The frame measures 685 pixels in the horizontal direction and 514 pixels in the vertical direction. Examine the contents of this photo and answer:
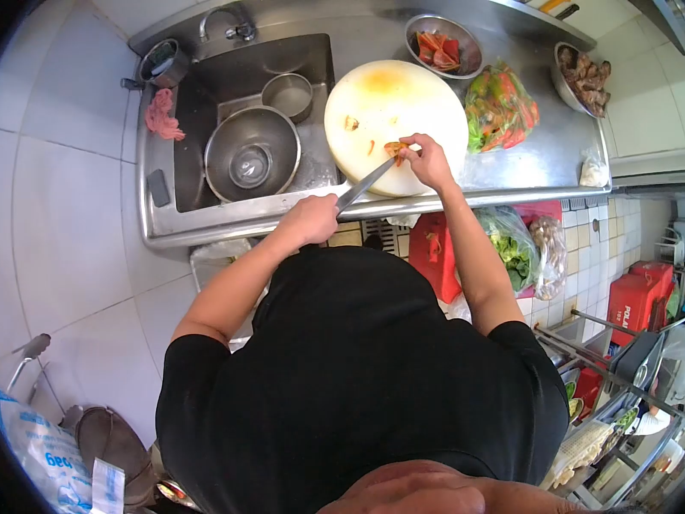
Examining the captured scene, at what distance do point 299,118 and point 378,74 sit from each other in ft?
1.488

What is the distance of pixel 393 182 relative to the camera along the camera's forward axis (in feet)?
1.978

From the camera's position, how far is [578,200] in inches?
60.53

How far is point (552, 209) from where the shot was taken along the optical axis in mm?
921

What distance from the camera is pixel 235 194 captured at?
96.6 cm

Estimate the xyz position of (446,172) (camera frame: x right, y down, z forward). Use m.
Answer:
(0.206, -0.166, 0.478)

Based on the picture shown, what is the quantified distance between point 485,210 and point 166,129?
1.100 meters

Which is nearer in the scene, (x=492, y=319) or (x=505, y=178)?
(x=492, y=319)

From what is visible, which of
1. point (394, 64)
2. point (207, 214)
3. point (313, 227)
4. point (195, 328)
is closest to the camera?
point (195, 328)

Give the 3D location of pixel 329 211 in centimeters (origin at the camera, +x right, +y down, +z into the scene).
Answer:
(-2.2, -7.6, 44.3)

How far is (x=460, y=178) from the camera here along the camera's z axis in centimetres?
65.7

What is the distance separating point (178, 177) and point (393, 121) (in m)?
0.736

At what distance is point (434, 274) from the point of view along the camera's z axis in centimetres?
103.7

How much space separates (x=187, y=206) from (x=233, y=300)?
660 millimetres

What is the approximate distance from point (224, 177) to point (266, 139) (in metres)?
0.221

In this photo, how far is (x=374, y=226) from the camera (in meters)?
1.515

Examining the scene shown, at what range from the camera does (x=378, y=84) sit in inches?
21.71

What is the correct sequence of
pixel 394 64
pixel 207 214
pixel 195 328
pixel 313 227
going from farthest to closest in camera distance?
pixel 207 214 > pixel 394 64 > pixel 313 227 > pixel 195 328

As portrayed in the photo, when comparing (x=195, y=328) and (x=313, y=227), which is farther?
(x=313, y=227)

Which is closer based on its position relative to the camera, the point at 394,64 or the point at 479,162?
the point at 394,64

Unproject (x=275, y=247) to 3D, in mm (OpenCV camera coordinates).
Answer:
(-104, -14, 401)

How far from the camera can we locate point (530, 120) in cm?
55.2

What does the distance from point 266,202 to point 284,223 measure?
28.6cm
